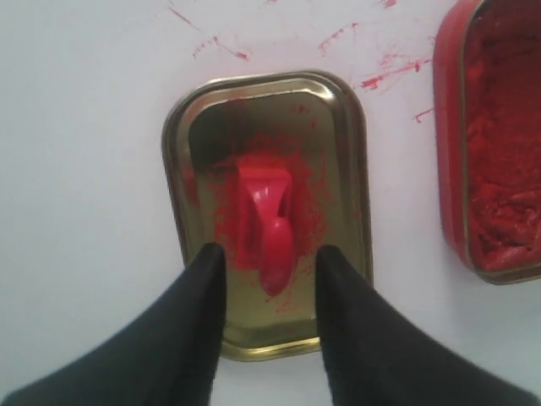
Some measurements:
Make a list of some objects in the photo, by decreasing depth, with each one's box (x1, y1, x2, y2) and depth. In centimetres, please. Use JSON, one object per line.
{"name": "gold metal tray", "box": [162, 71, 372, 361], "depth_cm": 18.4}
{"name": "red container", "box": [434, 0, 541, 283], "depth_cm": 18.3}

